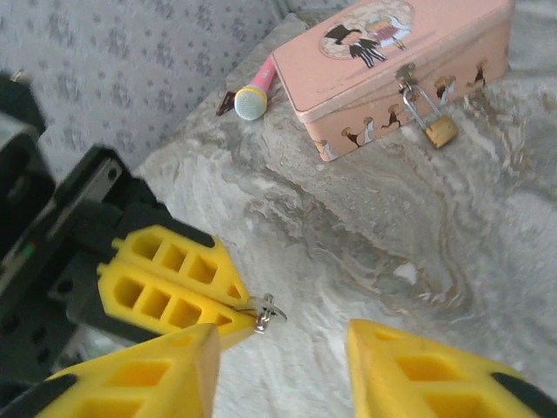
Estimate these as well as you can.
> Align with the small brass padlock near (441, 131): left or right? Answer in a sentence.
To line up with the small brass padlock near (441, 131), the gripper must shift right.
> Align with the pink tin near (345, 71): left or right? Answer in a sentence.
To line up with the pink tin near (345, 71), the gripper must shift right.
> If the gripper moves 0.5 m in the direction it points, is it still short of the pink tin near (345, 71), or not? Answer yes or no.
No.
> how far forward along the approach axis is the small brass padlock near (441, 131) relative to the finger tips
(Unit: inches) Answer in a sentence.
The approach-axis offset between the TCP and the small brass padlock near (441, 131) is 11.6 in.
